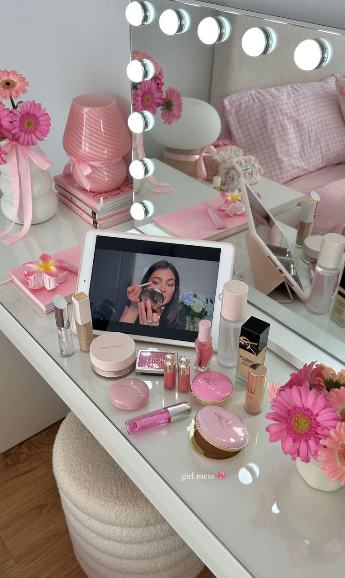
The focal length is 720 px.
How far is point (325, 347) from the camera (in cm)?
120.0
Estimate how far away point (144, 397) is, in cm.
112.8
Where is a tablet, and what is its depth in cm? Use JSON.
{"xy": [160, 278], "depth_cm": 123.8}
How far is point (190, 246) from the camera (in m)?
1.23
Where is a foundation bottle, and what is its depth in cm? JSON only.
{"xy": [251, 347], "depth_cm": 109.9}
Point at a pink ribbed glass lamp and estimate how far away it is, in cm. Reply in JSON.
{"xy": [97, 142], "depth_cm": 147.5}
